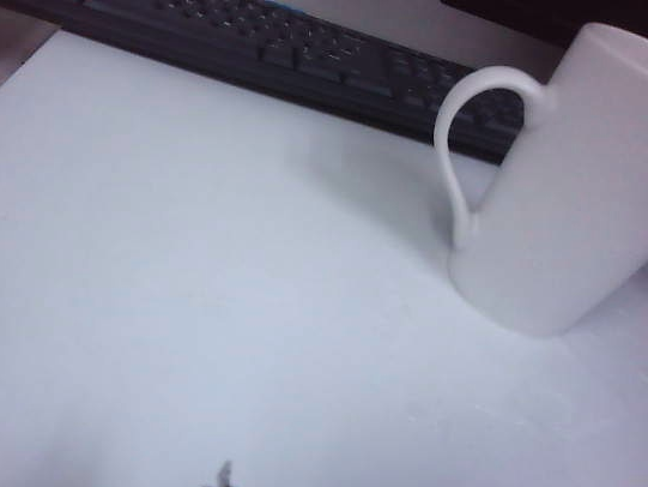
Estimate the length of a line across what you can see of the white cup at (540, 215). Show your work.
Actual size ≈ 11.8 cm
Endpoints: (540, 84), (540, 335)
Size in the image = 335 − 84 = 251 px
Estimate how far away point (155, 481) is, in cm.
16.2
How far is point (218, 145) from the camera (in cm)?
31.0
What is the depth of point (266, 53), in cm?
36.3
